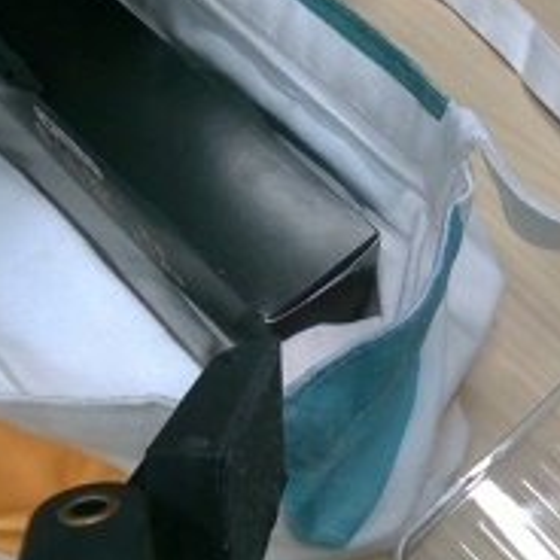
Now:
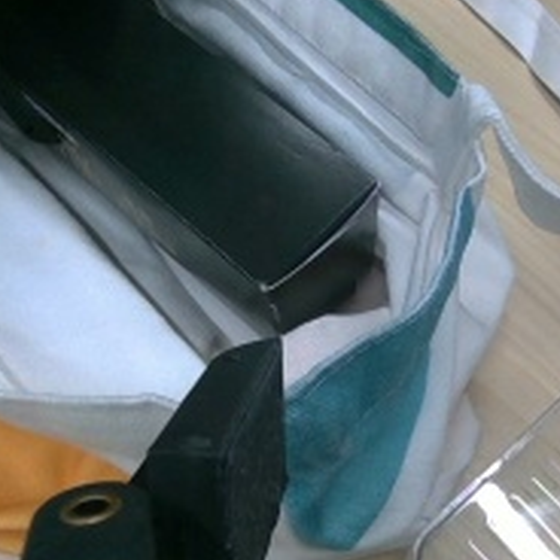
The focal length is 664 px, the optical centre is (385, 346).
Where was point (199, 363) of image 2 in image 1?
[196, 368]
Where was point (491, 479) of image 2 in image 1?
[482, 480]
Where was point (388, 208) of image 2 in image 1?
[379, 222]
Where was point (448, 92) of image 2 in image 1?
[438, 116]
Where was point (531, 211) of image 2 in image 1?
[518, 225]
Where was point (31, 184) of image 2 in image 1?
[38, 200]
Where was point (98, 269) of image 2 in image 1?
[101, 280]
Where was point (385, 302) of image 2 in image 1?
[376, 311]
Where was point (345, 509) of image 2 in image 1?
[336, 510]
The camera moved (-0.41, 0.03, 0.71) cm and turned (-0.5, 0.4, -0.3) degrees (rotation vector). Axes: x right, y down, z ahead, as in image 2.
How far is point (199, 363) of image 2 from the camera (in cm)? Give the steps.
Same point in image 1: (196, 368)
Lens distortion: small
With the camera's turn undone = (196, 368) rotated by (0.5, -0.4, 0.3) degrees = (191, 361)
Parallax in x = 191 − 199 = -8 px, too small to triangulate
Depth by eye ≈ 20.2 cm
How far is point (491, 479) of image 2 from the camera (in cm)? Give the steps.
Same point in image 1: (482, 480)
Lens distortion: small
With the camera's turn undone = (482, 480) rotated by (0.5, -0.4, 0.3) degrees = (476, 474)
Parallax in x = 476 − 491 = -15 px
Pixels from centre = 476 − 385 = 91 px
Depth = (focal length × move right − pixels from centre × move ahead) ÷ parallax = (664 × (-0.41) − 91 × 0.71) ÷ (-15) = (-272.24 − 64.61) ÷ (-15) = -336.85 ÷ (-15) = 22.5 cm
